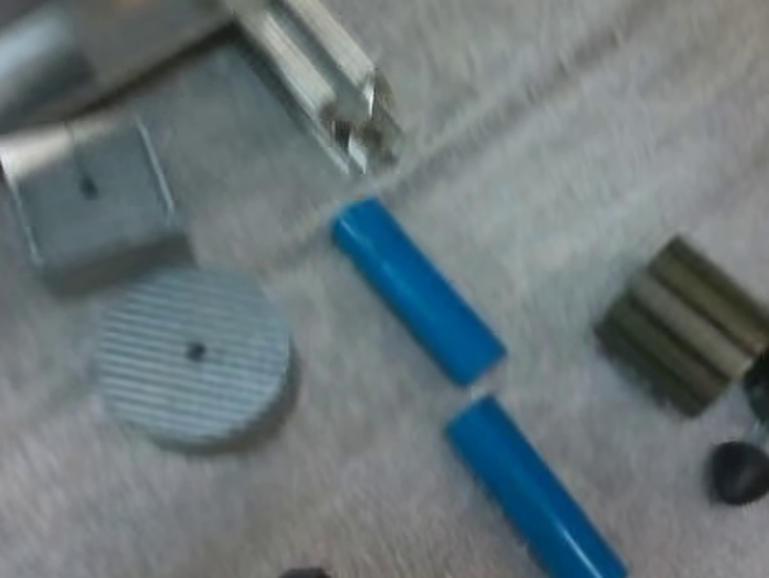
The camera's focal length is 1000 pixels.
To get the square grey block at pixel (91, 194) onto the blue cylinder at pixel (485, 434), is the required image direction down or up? Down.
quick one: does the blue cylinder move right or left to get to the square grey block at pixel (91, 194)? Left.
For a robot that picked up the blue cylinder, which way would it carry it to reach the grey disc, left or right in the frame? Left.
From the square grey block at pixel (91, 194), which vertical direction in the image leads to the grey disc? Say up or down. Down.
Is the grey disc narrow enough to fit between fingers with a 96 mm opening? Yes.
